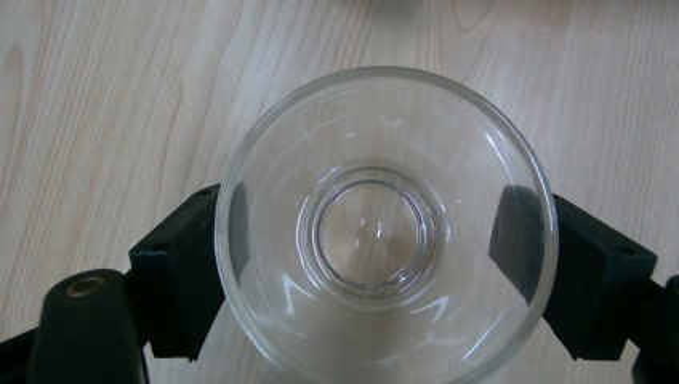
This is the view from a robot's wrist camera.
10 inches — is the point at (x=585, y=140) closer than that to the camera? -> yes
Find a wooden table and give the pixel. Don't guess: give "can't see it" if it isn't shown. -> (x=98, y=104)
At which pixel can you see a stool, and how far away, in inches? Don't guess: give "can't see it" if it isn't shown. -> can't see it
